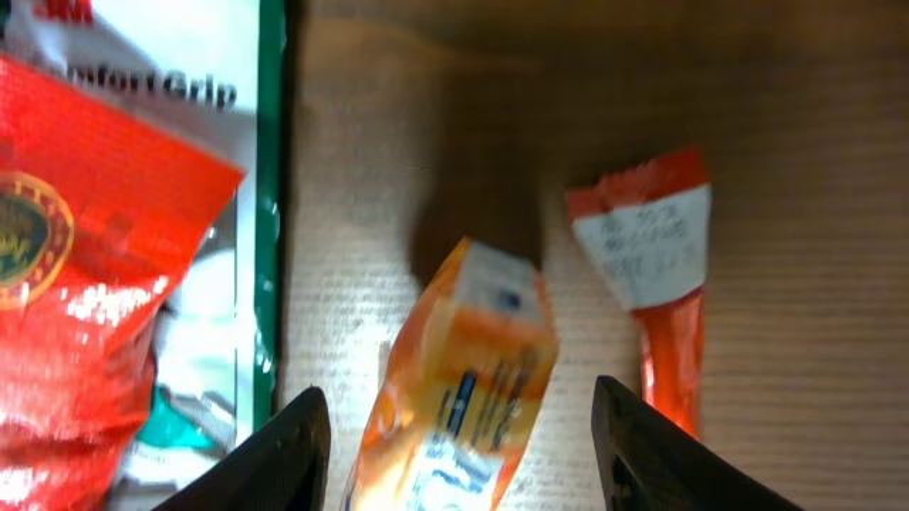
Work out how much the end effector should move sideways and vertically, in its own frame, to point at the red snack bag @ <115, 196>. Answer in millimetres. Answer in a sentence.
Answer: Shift 68 mm left and 43 mm up.
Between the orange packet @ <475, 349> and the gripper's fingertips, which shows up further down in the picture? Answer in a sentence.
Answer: In the picture, the gripper's fingertips appear further down.
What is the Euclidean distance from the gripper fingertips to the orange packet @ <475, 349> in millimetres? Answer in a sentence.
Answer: The orange packet @ <475, 349> is 22 mm away.
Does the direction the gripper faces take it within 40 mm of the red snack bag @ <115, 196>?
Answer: Nope.
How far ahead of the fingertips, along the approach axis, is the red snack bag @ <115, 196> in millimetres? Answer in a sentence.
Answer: That'd be 17 mm.
